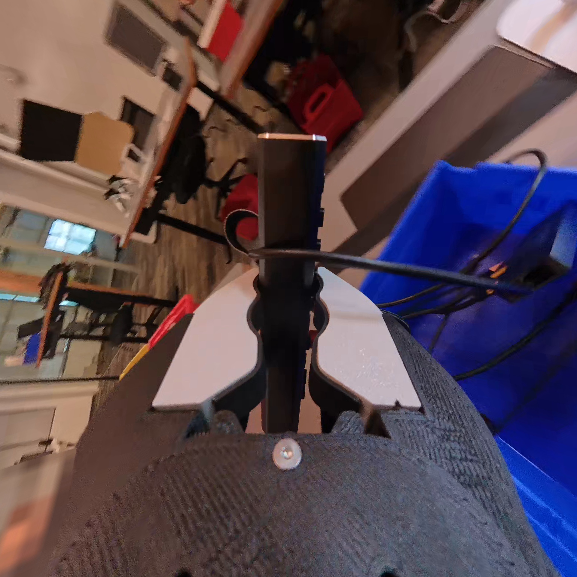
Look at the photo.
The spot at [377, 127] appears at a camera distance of 41.1 cm.
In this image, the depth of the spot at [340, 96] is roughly 131.7 cm.
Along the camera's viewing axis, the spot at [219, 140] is 325.3 cm out.
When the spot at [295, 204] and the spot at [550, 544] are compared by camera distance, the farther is the spot at [550, 544].
